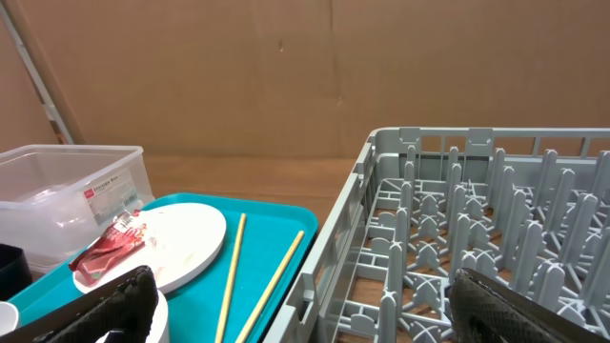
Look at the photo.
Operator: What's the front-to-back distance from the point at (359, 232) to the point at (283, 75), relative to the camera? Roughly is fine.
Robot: 24cm
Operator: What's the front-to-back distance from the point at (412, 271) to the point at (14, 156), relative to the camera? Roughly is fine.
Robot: 26cm
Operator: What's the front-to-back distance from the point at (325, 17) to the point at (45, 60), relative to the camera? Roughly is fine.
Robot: 28cm
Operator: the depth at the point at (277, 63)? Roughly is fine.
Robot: 59cm
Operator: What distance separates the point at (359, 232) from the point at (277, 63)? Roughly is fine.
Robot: 38cm
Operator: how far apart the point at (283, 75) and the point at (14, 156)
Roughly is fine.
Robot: 54cm
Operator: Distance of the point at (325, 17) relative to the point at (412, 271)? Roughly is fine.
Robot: 43cm
